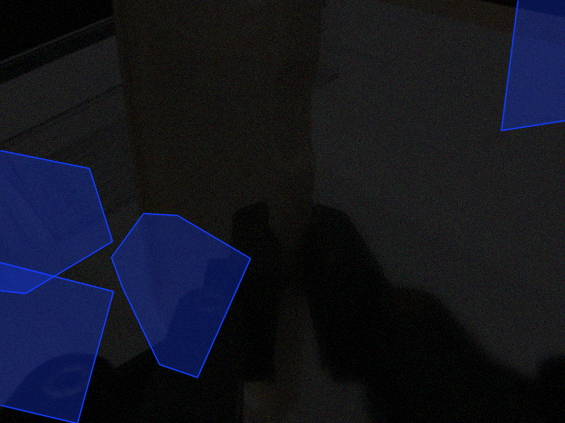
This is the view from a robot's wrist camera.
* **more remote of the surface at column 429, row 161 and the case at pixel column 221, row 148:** the surface at column 429, row 161
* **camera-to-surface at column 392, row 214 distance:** 23cm
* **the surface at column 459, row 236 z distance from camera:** 22cm
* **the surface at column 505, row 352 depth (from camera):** 18cm
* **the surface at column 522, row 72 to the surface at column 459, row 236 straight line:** 18cm
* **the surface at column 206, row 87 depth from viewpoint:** 9cm
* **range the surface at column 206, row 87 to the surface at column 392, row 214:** 16cm
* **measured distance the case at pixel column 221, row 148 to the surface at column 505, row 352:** 15cm
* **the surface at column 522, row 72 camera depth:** 32cm
